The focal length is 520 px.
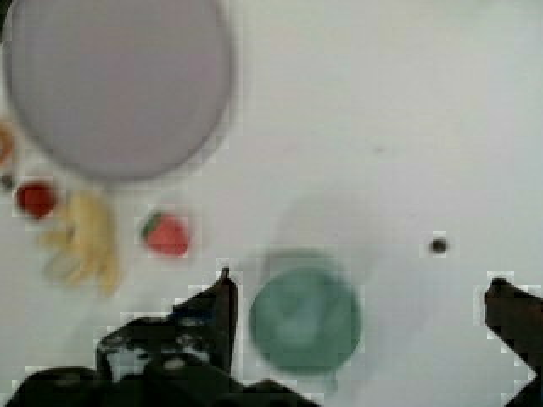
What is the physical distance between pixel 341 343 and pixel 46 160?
370 mm

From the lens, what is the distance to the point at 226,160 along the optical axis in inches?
22.96

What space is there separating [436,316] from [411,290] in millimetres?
38

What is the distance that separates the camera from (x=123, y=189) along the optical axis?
57.1 centimetres

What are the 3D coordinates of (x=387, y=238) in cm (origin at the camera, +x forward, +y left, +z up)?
(58.7, -12.9, -3.9)

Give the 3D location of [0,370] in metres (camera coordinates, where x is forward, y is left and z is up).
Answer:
(0.549, 0.286, -0.177)

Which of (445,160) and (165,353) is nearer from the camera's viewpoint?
(165,353)

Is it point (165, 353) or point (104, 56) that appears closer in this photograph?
point (165, 353)

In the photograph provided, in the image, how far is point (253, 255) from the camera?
1.882 ft

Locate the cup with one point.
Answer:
[304,319]

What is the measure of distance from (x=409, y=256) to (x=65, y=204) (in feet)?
1.256

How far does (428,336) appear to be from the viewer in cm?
57.6

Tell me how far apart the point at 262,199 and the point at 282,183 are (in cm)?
2.9

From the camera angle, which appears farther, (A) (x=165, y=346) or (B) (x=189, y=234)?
(B) (x=189, y=234)

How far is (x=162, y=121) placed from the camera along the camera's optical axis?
0.554 meters

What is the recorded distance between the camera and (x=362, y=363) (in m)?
0.572

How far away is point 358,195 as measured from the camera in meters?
0.590

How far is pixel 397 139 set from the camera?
597 mm
